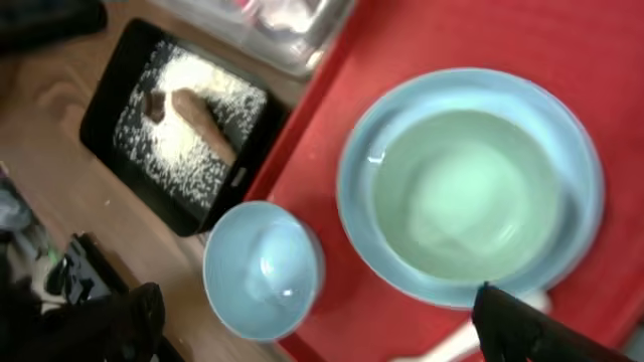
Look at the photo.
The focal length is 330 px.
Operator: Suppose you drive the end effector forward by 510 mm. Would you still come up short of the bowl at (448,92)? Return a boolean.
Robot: false
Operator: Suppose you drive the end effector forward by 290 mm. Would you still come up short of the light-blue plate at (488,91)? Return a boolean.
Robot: false
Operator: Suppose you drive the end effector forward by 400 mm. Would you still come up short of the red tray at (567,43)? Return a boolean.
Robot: false
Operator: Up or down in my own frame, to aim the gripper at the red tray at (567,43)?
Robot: up
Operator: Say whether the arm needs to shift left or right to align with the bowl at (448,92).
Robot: right
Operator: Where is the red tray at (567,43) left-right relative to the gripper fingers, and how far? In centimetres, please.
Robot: 19.1 right
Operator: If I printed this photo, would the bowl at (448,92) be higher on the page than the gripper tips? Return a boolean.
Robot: true
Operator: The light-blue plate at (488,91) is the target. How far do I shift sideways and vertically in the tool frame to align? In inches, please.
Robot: 5.3 right, then 1.1 up
